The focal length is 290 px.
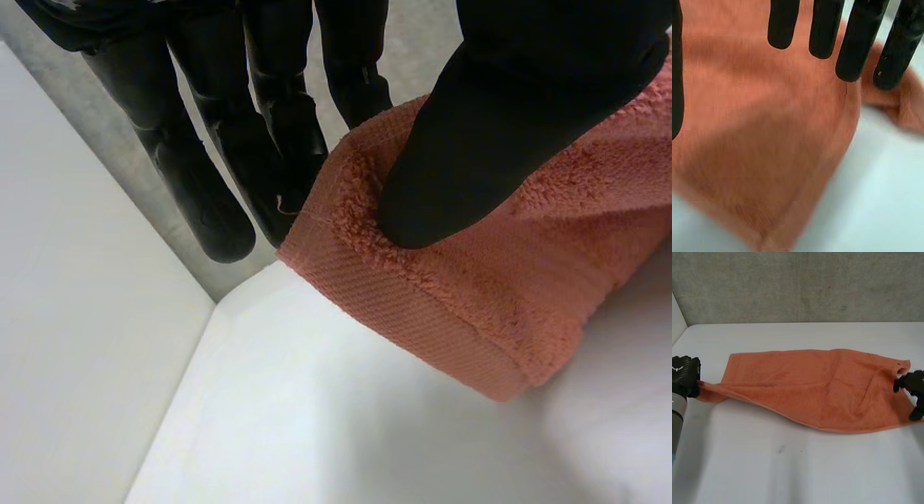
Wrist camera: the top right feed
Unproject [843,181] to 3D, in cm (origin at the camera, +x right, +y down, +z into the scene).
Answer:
(3.2, 4.0, 21.2)

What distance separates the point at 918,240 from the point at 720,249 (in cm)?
13.5

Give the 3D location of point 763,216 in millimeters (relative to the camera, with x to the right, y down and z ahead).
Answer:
(-20, 53, 172)

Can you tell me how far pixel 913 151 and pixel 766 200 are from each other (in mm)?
151

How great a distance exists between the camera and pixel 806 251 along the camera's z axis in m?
0.170

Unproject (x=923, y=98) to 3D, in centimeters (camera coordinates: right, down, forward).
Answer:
(10.7, -2.4, 25.4)

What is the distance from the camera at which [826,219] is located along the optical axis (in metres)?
0.187

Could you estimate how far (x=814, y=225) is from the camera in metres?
0.182

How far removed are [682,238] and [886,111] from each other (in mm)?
212

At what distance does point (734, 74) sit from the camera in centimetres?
24.4

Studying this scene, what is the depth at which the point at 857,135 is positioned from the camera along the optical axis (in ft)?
0.822

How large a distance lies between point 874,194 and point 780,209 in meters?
0.077

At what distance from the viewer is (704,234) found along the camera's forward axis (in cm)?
15.5

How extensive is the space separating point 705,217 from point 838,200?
0.290ft

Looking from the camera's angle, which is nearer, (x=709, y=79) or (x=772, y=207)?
(x=772, y=207)

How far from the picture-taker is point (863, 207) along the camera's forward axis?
20.5 centimetres

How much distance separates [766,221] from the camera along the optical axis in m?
0.170

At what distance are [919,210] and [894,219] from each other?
0.029 m

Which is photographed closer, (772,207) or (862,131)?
(772,207)

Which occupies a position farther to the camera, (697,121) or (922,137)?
(922,137)

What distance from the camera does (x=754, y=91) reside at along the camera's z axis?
9.38 inches
